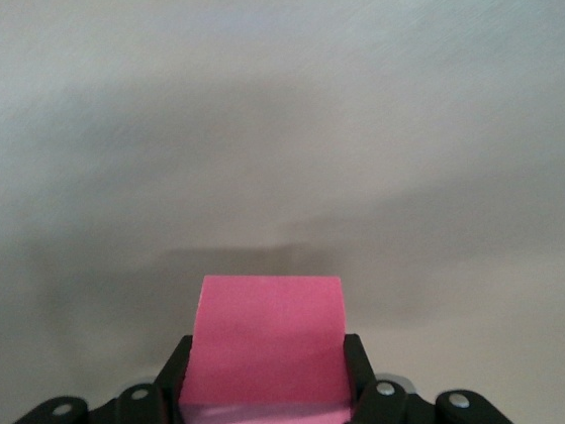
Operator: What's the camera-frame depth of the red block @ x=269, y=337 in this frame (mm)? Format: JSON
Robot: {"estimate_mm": 141}
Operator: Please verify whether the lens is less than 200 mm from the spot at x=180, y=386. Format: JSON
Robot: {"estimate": true}
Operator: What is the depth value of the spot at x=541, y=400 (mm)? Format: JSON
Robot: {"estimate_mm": 267}
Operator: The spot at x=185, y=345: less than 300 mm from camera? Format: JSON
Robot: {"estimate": true}
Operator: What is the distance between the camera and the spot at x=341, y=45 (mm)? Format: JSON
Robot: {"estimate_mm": 189}
